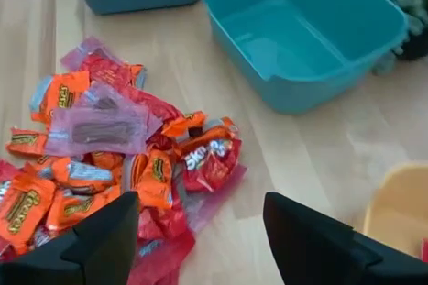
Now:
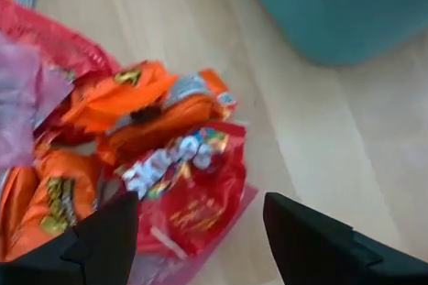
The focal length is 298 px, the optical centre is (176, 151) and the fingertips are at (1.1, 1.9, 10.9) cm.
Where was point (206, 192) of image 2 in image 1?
[222, 163]
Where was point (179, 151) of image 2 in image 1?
[209, 146]
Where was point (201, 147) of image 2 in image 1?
[220, 146]
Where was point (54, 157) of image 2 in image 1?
[154, 152]
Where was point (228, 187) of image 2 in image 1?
[232, 161]
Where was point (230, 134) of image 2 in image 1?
[233, 142]
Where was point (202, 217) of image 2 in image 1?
[220, 173]
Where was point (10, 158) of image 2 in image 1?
[135, 151]
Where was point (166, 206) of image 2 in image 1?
[204, 170]
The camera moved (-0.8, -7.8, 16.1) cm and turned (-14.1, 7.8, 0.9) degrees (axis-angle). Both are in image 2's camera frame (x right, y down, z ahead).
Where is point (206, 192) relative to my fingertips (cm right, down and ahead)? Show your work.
In image 1: (222, 163)
Lens distortion: small
With the camera's turn undone = (222, 163) rotated by (14.1, -7.8, -0.9) degrees = (181, 89)
Parallax in y = 89 - 192 = -103 px
Pixels from centre = 89 - 151 = -62 px
Depth = (focal length · move down - pixels from centre · move ahead) / parallax = (298 · (-7.8) - (-62) · 16.1) / (-103) = (-2324.4 - (-998.2)) / (-103) = -1326.2 / (-103) = 12.9 cm
Right of the camera = (x - centre x) · depth / focal length = (206 - 176) · 12.9 / 298 = 1.3 cm
Down from the camera = (y - centre y) · depth / focal length = (192 - 151) · 12.9 / 298 = 1.8 cm
Offset = (right, down, depth) - fingertips = (1.3, 1.8, 12.9) - (1.1, 1.9, 10.9) = (0.2, -0.1, 2.0) cm
Is that point where the fingertips would close? no
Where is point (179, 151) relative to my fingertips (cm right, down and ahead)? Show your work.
In image 1: (209, 146)
Lens distortion: small
With the camera's turn undone = (209, 146) rotated by (14.1, -7.8, -0.9) degrees = (168, 71)
Parallax in y = 71 - 151 = -80 px
Pixels from centre = 71 - 151 = -80 px
Depth = (focal length · move down - pixels from centre · move ahead) / parallax = (298 · (-7.8) - (-80) · 16.1) / (-80) = (-2324.4 - (-1288)) / (-80) = -1036.4 / (-80) = 13.0 cm
Right of the camera = (x - centre x) · depth / focal length = (179 - 176) · 13.0 / 298 = 0.1 cm
Down from the camera = (y - centre y) · depth / focal length = (151 - 151) · 13.0 / 298 = 0.0 cm
Offset = (right, down, depth) - fingertips = (0.1, 0.0, 13.0) - (1.1, 1.9, 10.9) = (-1.0, -1.9, 2.1) cm
Is that point where the fingertips would close? no
